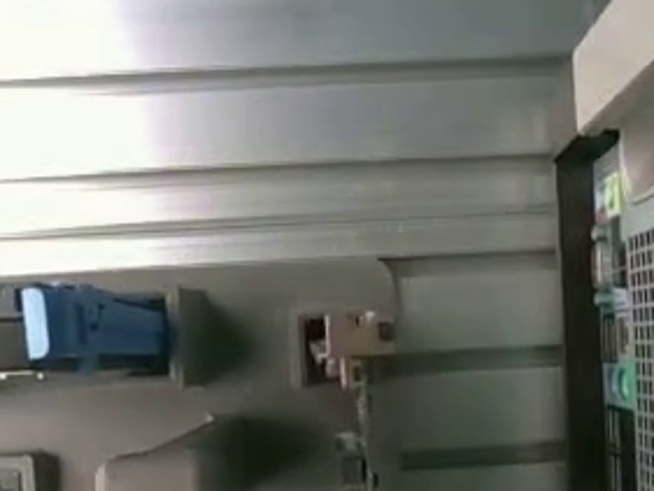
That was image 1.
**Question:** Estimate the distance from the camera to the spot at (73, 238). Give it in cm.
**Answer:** 38.5cm.

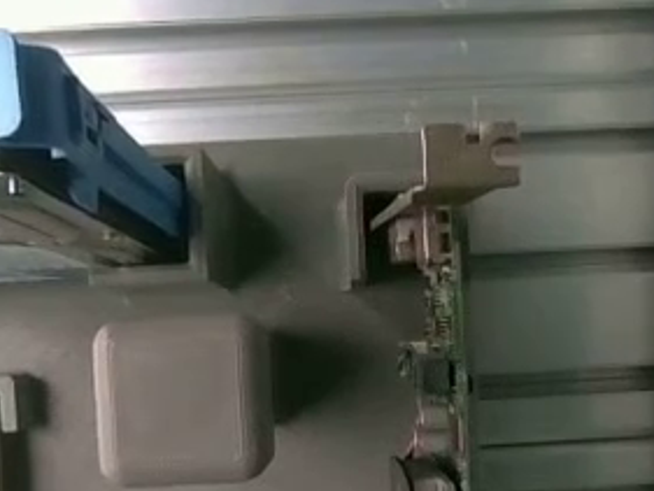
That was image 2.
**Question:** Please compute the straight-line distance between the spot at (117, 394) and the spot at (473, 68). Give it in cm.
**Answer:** 19.3cm.

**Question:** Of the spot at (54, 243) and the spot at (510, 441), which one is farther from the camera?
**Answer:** The spot at (510, 441).

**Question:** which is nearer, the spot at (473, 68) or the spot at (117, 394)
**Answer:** The spot at (117, 394).

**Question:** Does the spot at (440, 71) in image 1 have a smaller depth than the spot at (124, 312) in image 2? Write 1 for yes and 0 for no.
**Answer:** 0

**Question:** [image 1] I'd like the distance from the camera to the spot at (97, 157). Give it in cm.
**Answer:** 38.8cm.

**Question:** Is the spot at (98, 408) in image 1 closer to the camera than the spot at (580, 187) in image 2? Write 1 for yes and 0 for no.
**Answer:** 0

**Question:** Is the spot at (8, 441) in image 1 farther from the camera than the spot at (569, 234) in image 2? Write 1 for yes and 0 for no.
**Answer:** 1

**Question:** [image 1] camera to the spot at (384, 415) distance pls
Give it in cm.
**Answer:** 37.1cm.

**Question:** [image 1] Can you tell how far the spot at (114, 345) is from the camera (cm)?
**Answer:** 27.4cm.

